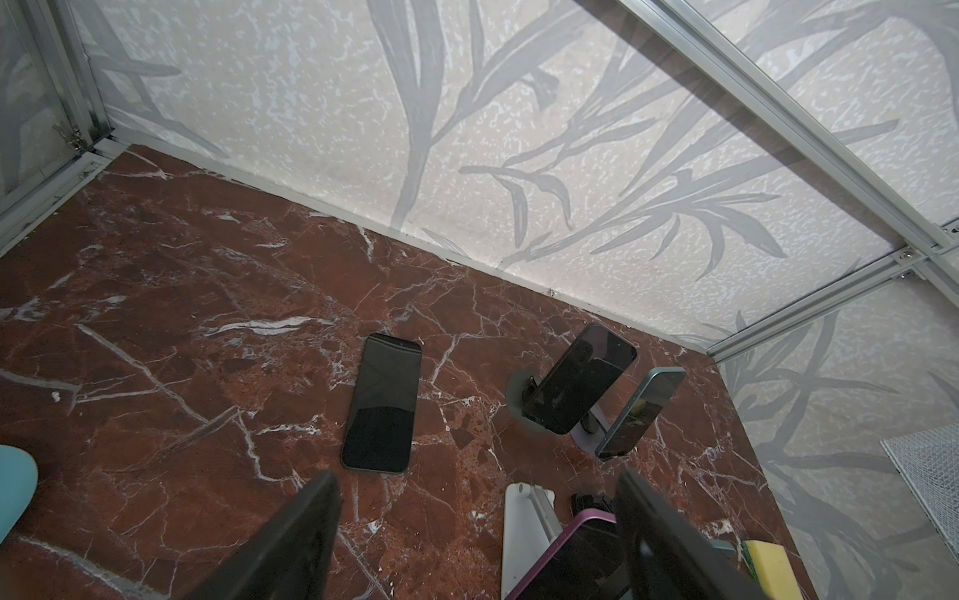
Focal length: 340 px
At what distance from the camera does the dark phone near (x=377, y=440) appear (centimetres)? Roughly 36.1 cm.
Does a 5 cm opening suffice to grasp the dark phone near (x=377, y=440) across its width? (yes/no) No.
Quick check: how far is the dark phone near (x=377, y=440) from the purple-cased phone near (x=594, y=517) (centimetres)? Roughly 22.2 cm.
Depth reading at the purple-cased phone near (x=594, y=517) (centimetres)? Roughly 27.1 cm.
